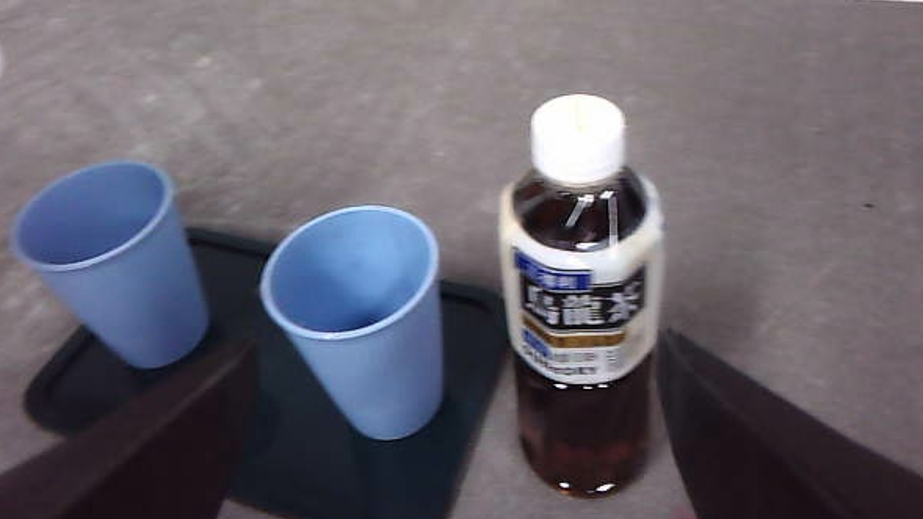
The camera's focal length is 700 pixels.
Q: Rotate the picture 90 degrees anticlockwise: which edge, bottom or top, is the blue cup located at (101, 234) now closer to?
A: Bottom
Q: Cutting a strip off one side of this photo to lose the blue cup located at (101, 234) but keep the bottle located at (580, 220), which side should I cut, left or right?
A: Left
